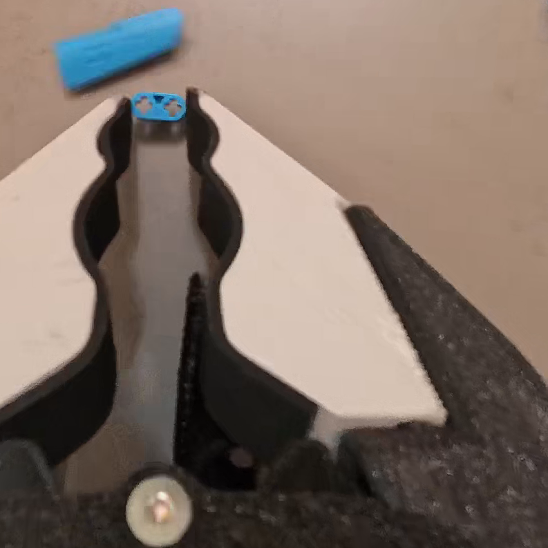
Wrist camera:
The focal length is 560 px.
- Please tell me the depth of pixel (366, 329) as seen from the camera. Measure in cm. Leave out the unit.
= 8.0
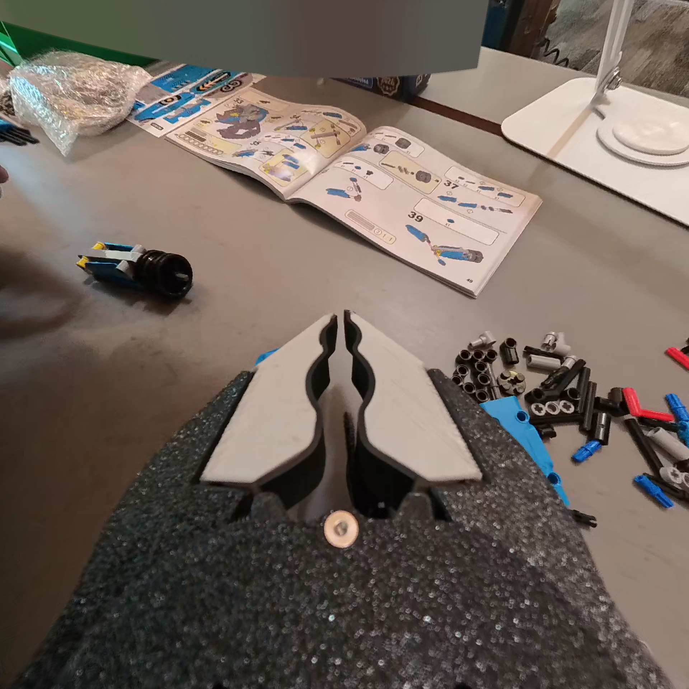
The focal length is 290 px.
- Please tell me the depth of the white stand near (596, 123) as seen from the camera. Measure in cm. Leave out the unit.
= 29.1
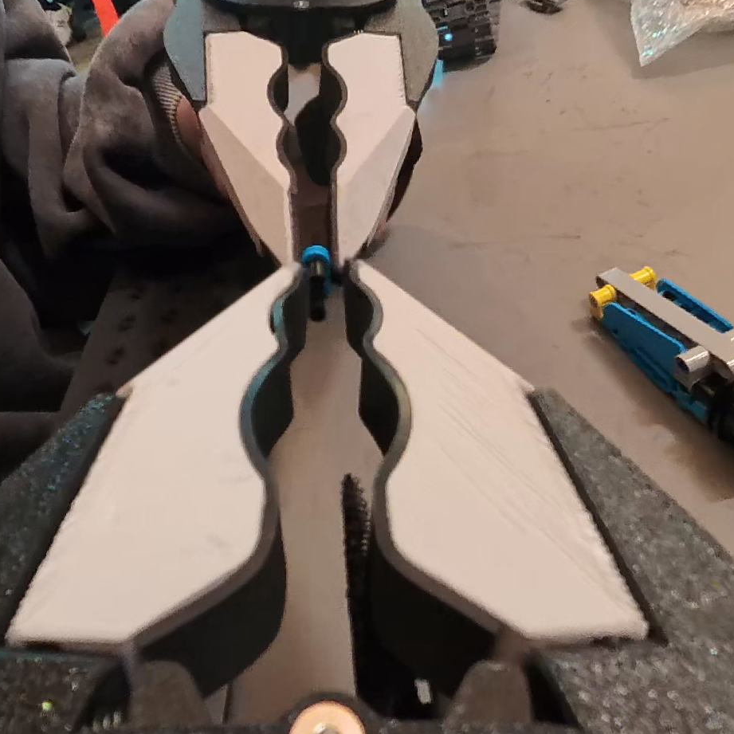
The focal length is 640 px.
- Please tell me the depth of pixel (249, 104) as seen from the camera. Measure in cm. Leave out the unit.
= 18.4
